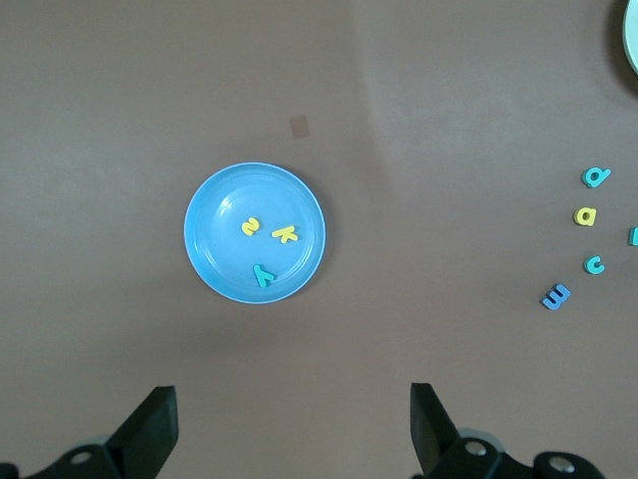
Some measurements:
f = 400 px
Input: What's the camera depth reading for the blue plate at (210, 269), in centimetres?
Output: 57.0
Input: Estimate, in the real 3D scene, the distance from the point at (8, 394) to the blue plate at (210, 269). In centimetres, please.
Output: 39.7
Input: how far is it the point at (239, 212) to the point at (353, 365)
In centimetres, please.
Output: 28.3
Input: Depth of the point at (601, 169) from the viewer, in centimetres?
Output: 54.2
